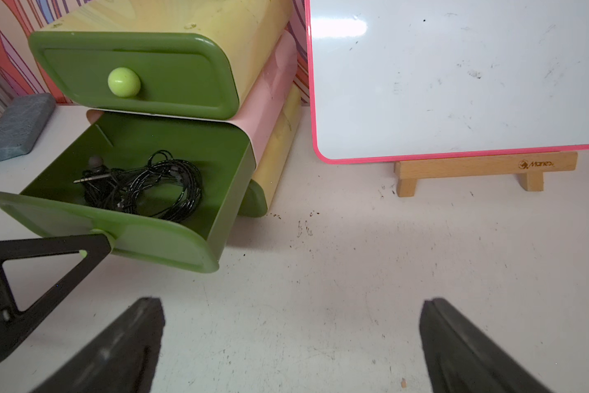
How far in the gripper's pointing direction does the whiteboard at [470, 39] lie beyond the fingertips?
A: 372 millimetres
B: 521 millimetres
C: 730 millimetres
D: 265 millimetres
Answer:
D: 265 millimetres
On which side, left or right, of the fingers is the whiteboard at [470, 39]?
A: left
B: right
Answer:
B: right
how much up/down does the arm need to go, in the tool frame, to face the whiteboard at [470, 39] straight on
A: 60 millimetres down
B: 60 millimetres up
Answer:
B: 60 millimetres up
